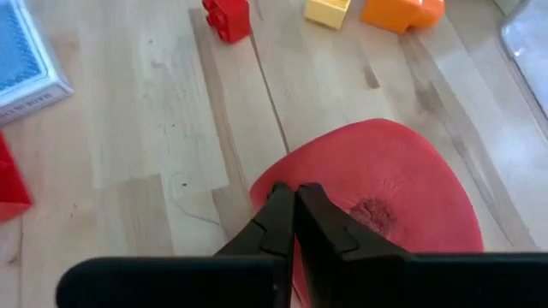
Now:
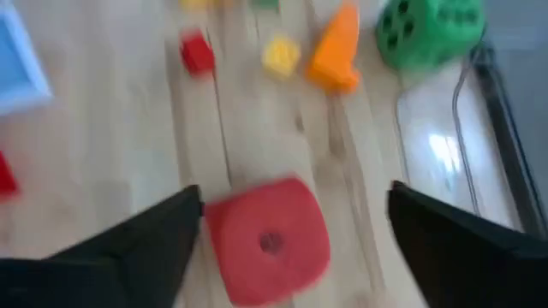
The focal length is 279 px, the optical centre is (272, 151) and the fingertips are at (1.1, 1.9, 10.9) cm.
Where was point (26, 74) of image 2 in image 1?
[33, 64]
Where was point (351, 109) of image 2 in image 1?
[436, 48]
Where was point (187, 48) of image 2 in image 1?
[212, 9]
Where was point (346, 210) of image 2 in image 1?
[468, 181]
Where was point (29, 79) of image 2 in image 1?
[39, 70]
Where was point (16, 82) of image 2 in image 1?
[21, 76]
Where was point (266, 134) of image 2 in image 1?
[329, 96]
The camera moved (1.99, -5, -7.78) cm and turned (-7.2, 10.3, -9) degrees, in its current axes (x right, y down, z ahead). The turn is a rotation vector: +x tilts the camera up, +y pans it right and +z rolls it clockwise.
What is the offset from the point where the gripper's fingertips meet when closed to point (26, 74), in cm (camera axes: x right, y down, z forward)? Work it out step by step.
Same point in image 1: (33, 64)
Lens distortion: small
Corrected for the turn = (33, 64) rotated by (7.2, -10.3, 9) degrees = (-67, -52)
Parallax in y = -52 − 74 = -126 px
Pixels from centre = -52 − 151 = -203 px
Depth = (focal length × move down − pixels from centre × move ahead) / parallax = (279 × (-5) − (-203) × (-7.78)) / (-126) = (-1395 − 1579.34) / (-126) = -2974.34 / (-126) = 23.6 cm
Right of the camera ≈ -21.1 cm
Down from the camera ≈ -6.6 cm
From the fingertips = (right, down, depth) − fingertips = (-21.1, -6.6, 23.6) − (1.1, 1.9, 10.9) = (-22.2, -8.5, 12.7) cm
Between the fingers? no
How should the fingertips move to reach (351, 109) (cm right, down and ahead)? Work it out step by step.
Same point in image 1: (436, 48)
Lens distortion: small
Corrected for the turn = (436, 48) rotated by (7.2, -10.3, 9) degrees = (396, 40)
Parallax in y = 40 − 109 = -69 px
Pixels from centre = 40 − 151 = -111 px
Depth = (focal length × move down − pixels from centre × move ahead) / parallax = (279 × (-5) − (-111) × (-7.78)) / (-69) = (-1395 − 863.58) / (-69) = -2258.58 / (-69) = 32.7 cm
Right of the camera = (x − centre x) × depth / focal length = (351 − 272) × 32.7 / 279 = 9.3 cm
Down from the camera = (y − centre y) × depth / focal length = (109 − 151) × 32.7 / 279 = -4.9 cm
From the fingertips = (right, down, depth) − fingertips = (9.3, -4.9, 32.7) − (1.1, 1.9, 10.9) = (8.2, -6.8, 21.8) cm
Between the fingers? no
